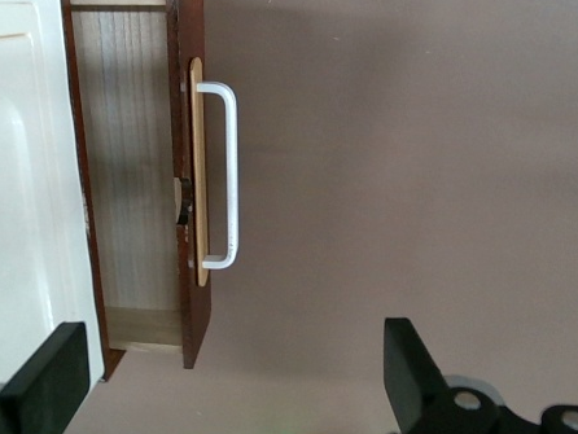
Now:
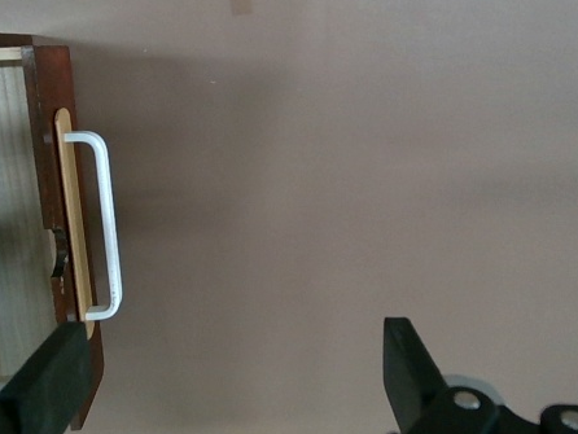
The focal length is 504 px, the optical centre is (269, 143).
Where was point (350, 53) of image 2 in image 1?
[489, 16]
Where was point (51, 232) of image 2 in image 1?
[178, 180]
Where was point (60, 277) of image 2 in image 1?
[185, 225]
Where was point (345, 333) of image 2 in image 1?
[444, 308]
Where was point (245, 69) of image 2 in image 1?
[372, 27]
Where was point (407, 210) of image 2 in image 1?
[530, 190]
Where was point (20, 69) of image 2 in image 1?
[157, 15]
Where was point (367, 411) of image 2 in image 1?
hidden
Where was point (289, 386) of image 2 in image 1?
[380, 352]
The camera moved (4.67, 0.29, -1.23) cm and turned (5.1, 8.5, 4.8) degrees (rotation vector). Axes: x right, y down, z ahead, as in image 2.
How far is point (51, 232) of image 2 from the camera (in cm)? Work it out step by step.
Same point in image 1: (178, 180)
Lens distortion: small
With the camera's turn undone = (178, 180) rotated by (-5.1, -8.5, -4.8) degrees = (102, 239)
Disparity in x = 102 - 51 = 51 px
Pixels from centre = 102 - 269 = -167 px
Depth = (focal length * move right - pixels from centre * move ahead) / disparity = (504 * 4.67 - (-167) * (-1.23)) / 51 = (2353.68 - 205.41) / 51 = 2148.27 / 51 = 42.1 cm
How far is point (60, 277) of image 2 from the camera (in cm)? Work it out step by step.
Same point in image 1: (185, 225)
Lens distortion: small
With the camera's turn undone = (185, 225) rotated by (-5.1, -8.5, -4.8) degrees = (113, 286)
Disparity in x = 113 - 60 = 53 px
Pixels from centre = 113 - 269 = -156 px
Depth = (focal length * move right - pixels from centre * move ahead) / disparity = (504 * 4.67 - (-156) * (-1.23)) / 53 = (2353.68 - 191.88) / 53 = 2161.8 / 53 = 40.8 cm
